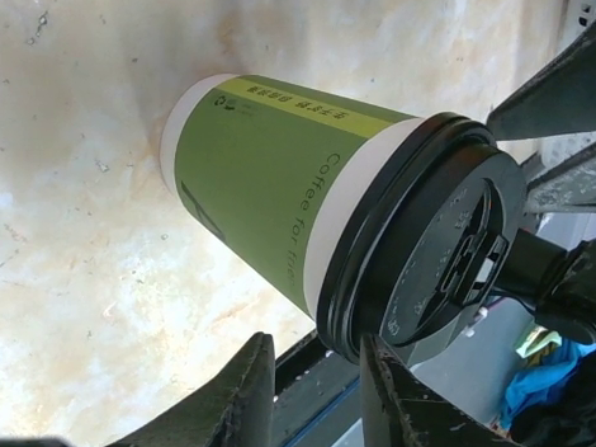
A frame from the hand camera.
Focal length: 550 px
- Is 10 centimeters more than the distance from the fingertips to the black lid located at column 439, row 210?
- Yep
